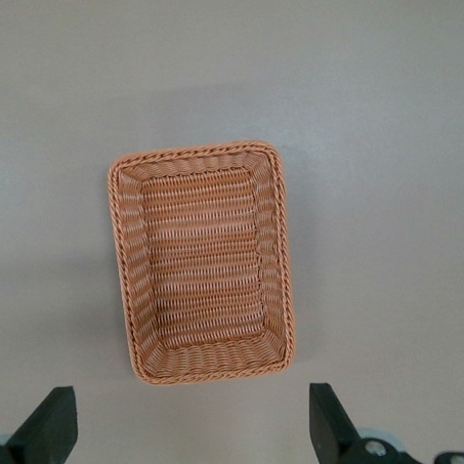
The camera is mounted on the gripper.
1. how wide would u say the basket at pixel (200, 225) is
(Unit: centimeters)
That'd be about 24.1 centimeters.
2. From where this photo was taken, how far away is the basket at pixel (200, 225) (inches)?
Close to 24.2 inches.
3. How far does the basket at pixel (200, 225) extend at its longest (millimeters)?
It's about 338 millimeters long.
